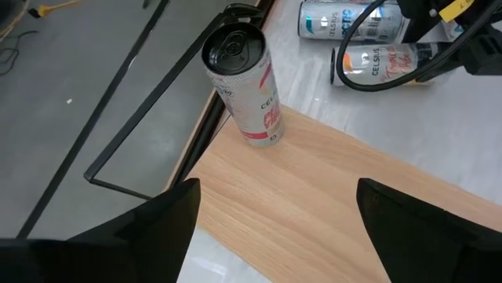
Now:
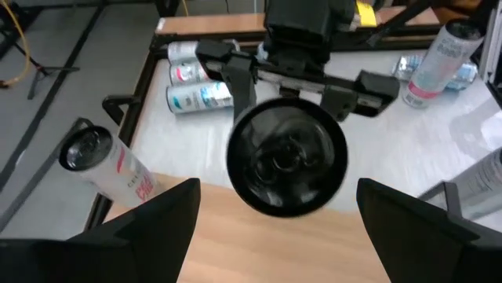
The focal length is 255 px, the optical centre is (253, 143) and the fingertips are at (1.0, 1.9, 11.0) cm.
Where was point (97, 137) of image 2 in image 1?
[246, 38]
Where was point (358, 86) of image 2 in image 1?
out of view
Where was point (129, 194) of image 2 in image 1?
[257, 116]
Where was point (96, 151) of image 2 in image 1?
[244, 54]
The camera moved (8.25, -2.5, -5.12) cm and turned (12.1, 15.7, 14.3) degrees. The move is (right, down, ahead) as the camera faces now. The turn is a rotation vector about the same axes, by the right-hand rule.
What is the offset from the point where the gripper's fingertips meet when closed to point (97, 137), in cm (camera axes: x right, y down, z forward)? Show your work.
Match in image 1: (246, 38)
Lens distortion: small
Corrected for the turn = (246, 38) rotated by (-12.1, -15.7, -14.3) degrees = (157, 106)
Shift in x = 157 − 97 = 60 px
Pixels from centre = 157 − 253 = -96 px
Depth = (focal length × move right − pixels from centre × move ahead) / shift = (255 × 8.25 − (-96) × (-5.12)) / 60 = (2103.75 − 491.52) / 60 = 1612.23 / 60 = 26.9 cm
Right of the camera ≈ -16.7 cm
Down from the camera ≈ -0.7 cm
Offset = (right, down, depth) − fingertips = (-16.7, -0.7, 26.9) − (1.0, 1.9, 11.0) = (-17.7, -2.6, 15.9) cm
If I closed now, would that point be between the fingertips? no
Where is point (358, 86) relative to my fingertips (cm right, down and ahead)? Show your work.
Match in image 1: out of view, so can't triangulate
Depth ≈ 22.0 cm
Right of the camera = (x − centre x) × depth / focal length = (358 − 253) × 22.0 / 255 = 9.1 cm
Down from the camera = (y − centre y) × depth / focal length = (86 − 143) × 22.0 / 255 = -4.9 cm
Offset = (right, down, depth) − fingertips = (9.1, -4.9, 22.0) − (1.0, 1.9, 11.0) = (8.1, -6.8, 11.0) cm
If I closed now, would that point be between the fingertips? no
